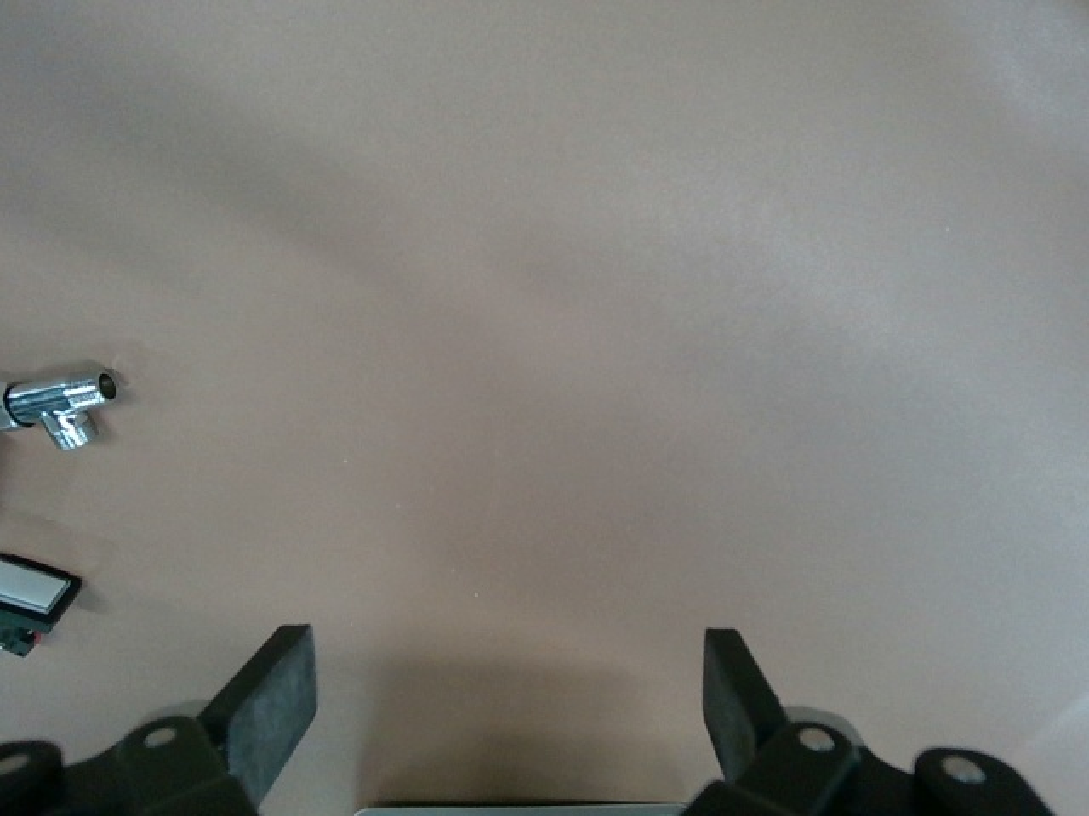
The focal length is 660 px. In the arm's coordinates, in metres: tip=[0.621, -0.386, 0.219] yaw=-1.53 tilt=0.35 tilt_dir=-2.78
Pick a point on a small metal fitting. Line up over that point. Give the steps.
Small metal fitting: at (60, 407)
Where the gripper would land: (483, 365)
Gap right in the image ≈ -0.217 m
Gap up in the image ≈ -0.004 m
Image right, in the arm's axes = (cos(yaw), sin(yaw)) = (cos(-1.53), sin(-1.53)) = (0.041, -0.999)
Image up, in the arm's axes = (-sin(yaw), cos(yaw)) = (0.999, 0.041)
Move = gap right × image right + gap up × image up = -0.217 × (0.041, -0.999) + (-0.004) × (0.999, 0.041) = (-0.013, 0.217) m
Target = tip + move = (0.621, -0.386) + (-0.013, 0.217) = (0.608, -0.169) m
Length of the move = √((-0.013)² + 0.217²) = 0.217 m
Already lined up (within 0.02 m)? 0.217 ≥ 0.02, so no
